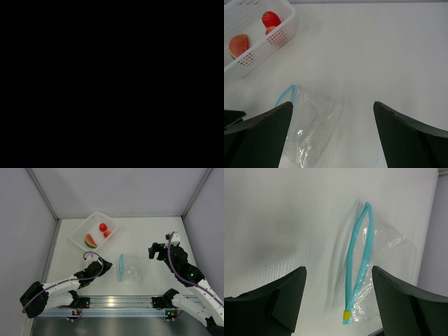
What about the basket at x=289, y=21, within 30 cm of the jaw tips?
No.
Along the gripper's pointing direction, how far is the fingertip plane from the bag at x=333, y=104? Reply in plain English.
Around 14.7 cm to go.
